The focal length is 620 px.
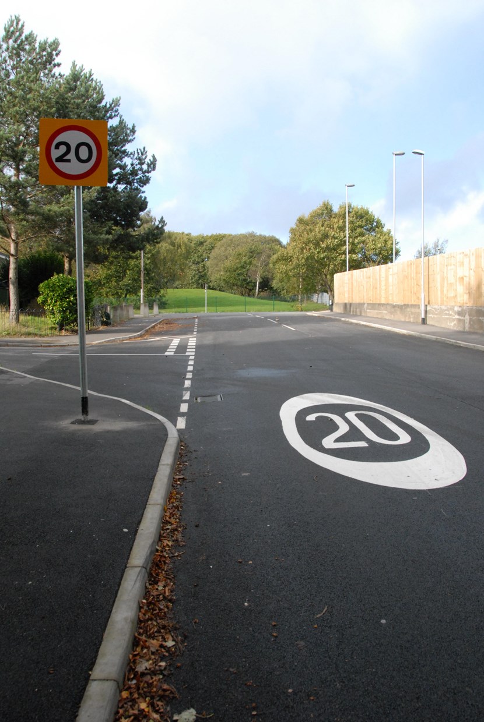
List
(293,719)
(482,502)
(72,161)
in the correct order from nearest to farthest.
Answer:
(293,719) → (482,502) → (72,161)

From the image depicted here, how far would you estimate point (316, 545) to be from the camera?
4242 millimetres

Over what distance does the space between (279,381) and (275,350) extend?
21.2 ft

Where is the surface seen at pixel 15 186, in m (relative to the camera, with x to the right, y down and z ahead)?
(-9.31, -7.18, 25.67)

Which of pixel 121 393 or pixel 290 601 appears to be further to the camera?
pixel 121 393

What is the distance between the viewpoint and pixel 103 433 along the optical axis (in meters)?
7.36

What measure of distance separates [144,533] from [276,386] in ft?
24.3

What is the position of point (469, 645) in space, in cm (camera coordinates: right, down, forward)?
(110, 137, 301)

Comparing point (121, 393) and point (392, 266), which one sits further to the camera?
point (392, 266)

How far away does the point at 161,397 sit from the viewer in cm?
1066

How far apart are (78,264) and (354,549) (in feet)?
15.1

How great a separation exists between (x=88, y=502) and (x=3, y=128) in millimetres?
25547

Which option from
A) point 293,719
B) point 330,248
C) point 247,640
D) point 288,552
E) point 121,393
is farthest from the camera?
point 330,248

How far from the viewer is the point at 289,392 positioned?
35.5ft

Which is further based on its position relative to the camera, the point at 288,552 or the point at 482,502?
the point at 482,502

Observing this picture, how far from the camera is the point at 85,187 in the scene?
96.5 feet

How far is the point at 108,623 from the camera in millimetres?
3117

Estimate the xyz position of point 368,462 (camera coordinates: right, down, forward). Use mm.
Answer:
(1276, 1023, 6312)

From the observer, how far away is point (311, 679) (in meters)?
2.77

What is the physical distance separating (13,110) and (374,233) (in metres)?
54.4

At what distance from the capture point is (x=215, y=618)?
10.9 ft

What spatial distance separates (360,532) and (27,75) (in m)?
27.8

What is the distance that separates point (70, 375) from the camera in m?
13.5
